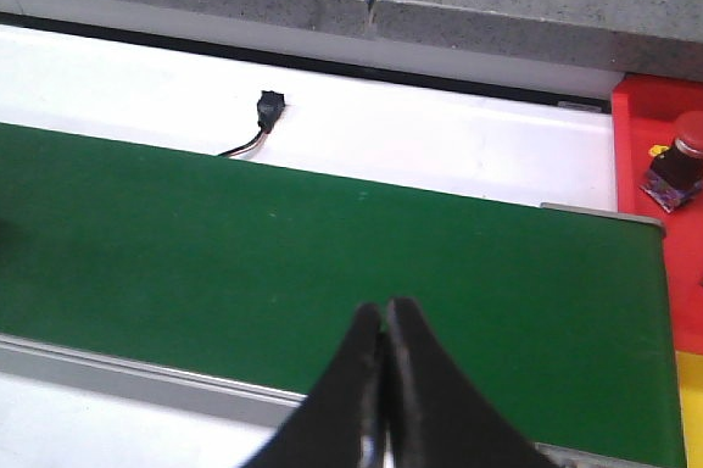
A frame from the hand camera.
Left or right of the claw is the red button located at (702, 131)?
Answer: right
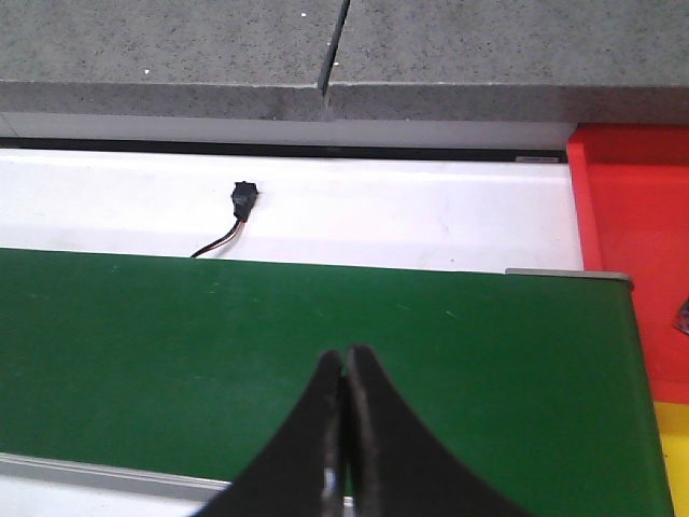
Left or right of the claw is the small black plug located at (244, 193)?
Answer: left
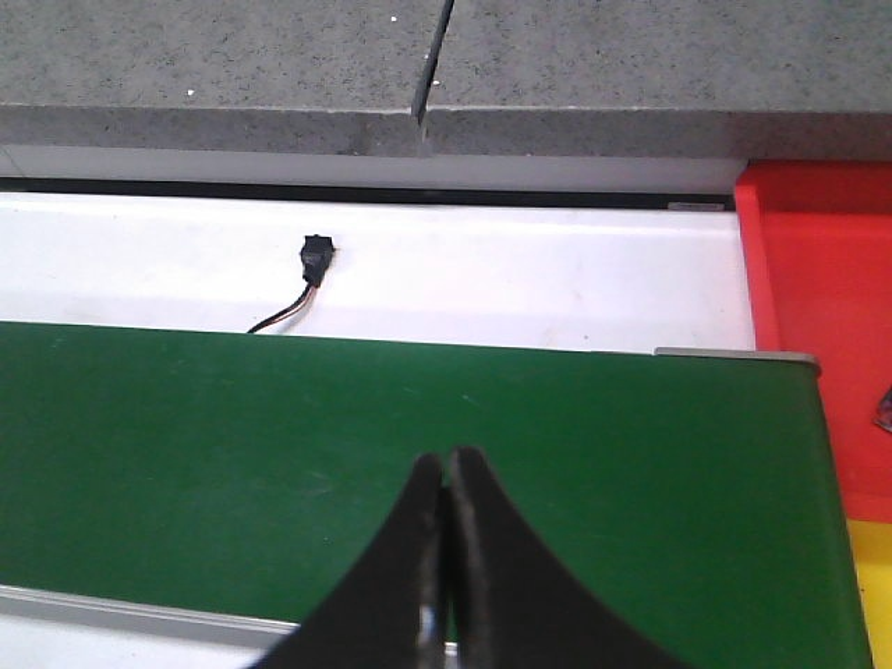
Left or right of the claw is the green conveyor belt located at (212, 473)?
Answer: left
